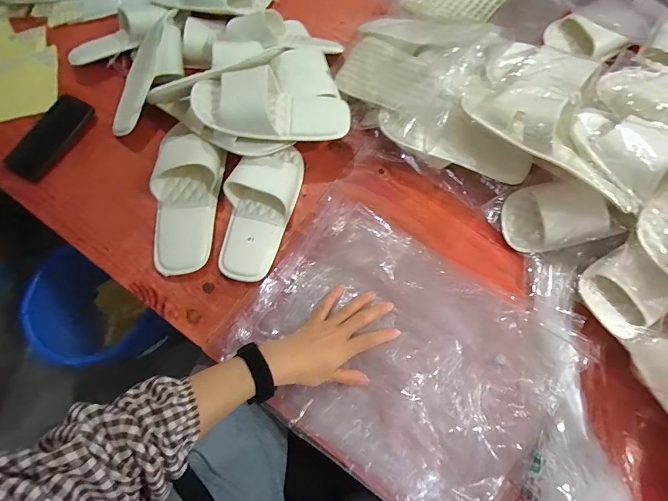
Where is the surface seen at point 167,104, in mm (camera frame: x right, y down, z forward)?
(-282, -247, 606)

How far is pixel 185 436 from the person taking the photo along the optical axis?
333mm

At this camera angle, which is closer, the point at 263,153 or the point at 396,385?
the point at 396,385

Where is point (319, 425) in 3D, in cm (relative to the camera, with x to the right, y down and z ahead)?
(-1.8, 21.7, 44.6)

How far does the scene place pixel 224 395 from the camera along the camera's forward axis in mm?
364

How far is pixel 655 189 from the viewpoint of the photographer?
43.5 centimetres

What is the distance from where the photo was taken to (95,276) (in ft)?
2.753

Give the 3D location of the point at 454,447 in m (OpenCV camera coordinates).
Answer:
(0.148, 0.241, 0.441)

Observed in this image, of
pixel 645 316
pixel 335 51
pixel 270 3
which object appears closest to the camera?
pixel 645 316

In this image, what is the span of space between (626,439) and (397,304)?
322mm

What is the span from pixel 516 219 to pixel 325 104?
341mm

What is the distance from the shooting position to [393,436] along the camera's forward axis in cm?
44.7

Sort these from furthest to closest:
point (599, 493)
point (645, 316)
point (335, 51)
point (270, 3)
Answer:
point (270, 3) > point (335, 51) > point (645, 316) > point (599, 493)

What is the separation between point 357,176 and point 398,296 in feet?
0.675

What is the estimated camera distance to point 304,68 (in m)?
0.586

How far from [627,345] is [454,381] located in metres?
0.214

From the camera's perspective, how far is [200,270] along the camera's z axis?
529 mm

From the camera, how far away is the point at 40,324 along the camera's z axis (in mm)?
842

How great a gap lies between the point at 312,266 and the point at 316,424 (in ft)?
0.691

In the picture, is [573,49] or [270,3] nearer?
[573,49]

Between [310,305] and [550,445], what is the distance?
337mm

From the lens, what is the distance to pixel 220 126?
0.530m

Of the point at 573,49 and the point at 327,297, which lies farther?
the point at 573,49
